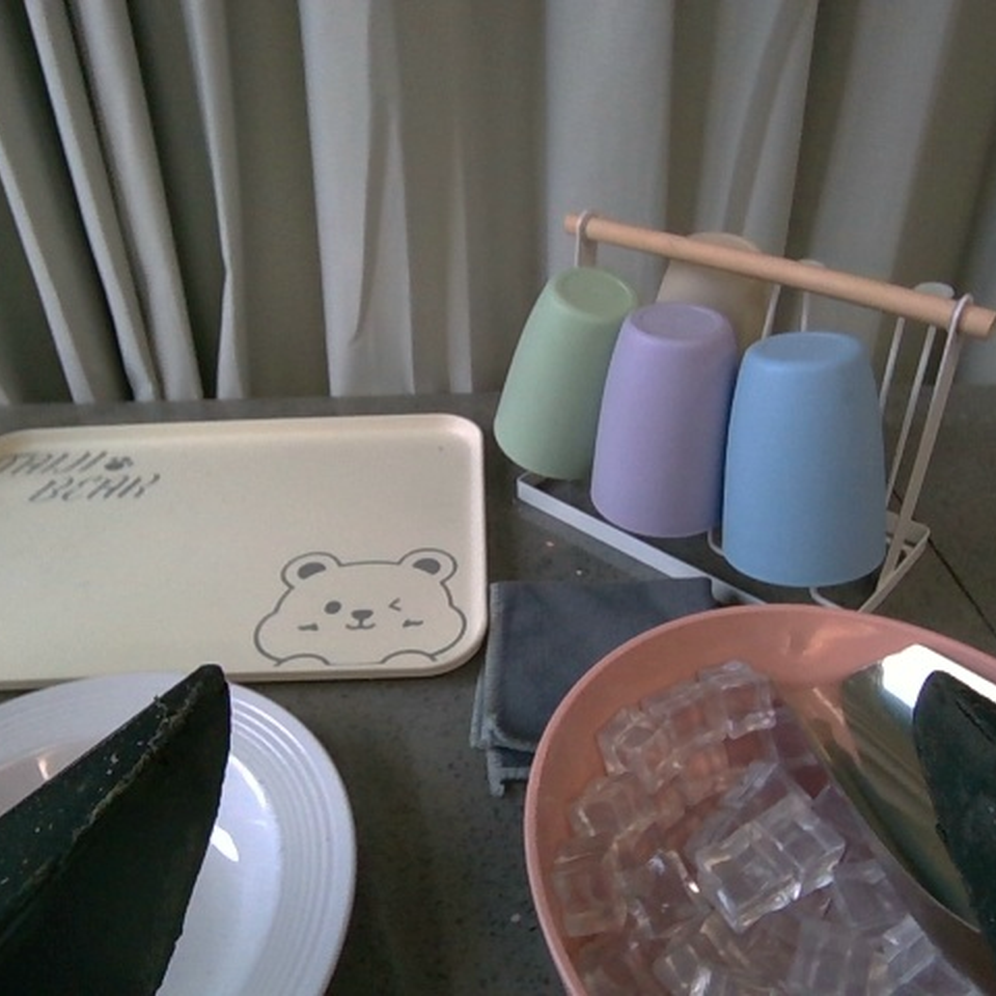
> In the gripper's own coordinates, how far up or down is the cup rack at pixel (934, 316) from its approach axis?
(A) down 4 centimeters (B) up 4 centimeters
(A) down 4 centimeters
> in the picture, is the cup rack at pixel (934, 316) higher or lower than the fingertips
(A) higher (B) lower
(A) higher
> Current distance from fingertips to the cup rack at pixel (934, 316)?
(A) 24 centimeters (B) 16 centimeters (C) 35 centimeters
(C) 35 centimeters
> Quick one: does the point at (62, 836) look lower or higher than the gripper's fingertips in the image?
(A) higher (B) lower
(B) lower
